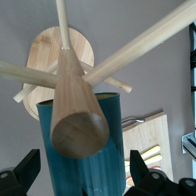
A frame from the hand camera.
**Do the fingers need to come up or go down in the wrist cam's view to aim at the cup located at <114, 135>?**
Up

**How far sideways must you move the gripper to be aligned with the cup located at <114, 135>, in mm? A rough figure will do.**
24 millimetres to the right

